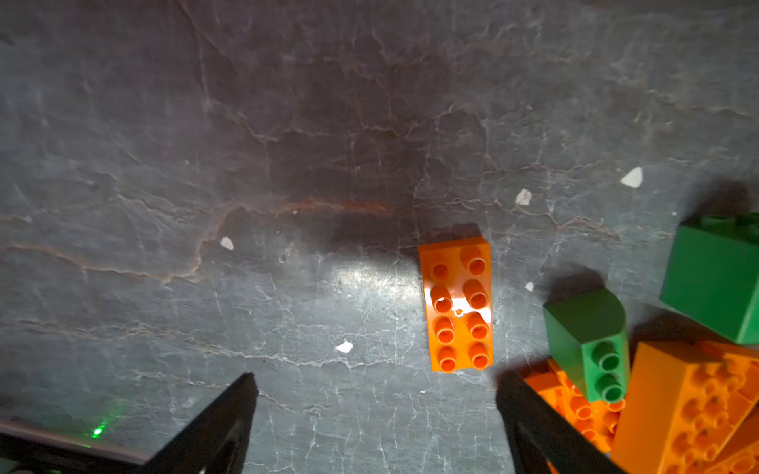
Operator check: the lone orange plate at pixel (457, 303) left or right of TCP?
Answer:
My answer: right.
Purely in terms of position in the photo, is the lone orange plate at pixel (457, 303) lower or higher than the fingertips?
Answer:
In the photo, the lone orange plate at pixel (457, 303) appears higher than the fingertips.
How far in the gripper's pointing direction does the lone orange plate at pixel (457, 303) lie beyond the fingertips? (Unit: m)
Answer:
Roughly 0.039 m ahead of the tips.
